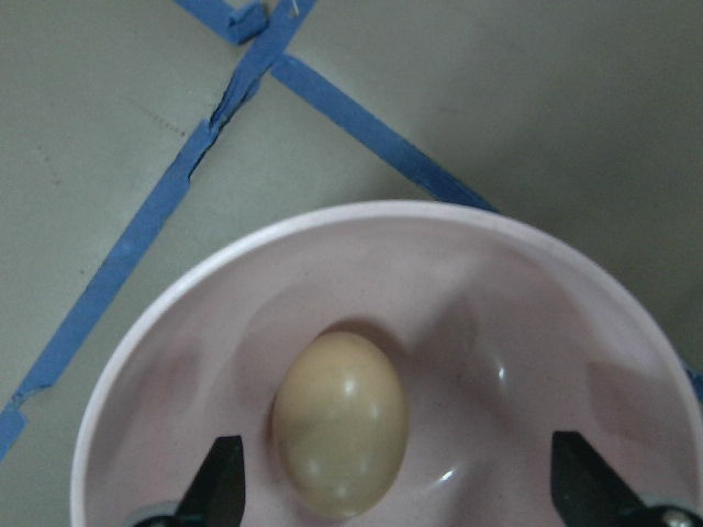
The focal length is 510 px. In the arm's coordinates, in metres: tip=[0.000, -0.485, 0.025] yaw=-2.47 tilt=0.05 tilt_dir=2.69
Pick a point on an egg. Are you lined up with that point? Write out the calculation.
Egg: pixel (341, 406)
Where the gripper would land: (393, 447)
Offset right in the picture ≈ -0.017 m
Offset up in the picture ≈ 0.017 m
Picture right, in the arm's axes = (cos(yaw), sin(yaw)) = (cos(-2.47), sin(-2.47)) = (-0.783, -0.622)
Picture up, in the arm's axes = (-sin(yaw), cos(yaw)) = (0.622, -0.783)
Move = offset right * picture right + offset up * picture up = -0.017 * (-0.783, -0.622) + 0.017 * (0.622, -0.783) = (0.024, -0.003) m
New position = tip + move = (0.000, -0.485) + (0.024, -0.003) = (0.024, -0.488) m
Distance to move = sqrt(0.024^2 + (-0.003)^2) = 0.024 m
Lined up (within 0.02 m)? 0.024 >= 0.02, so no
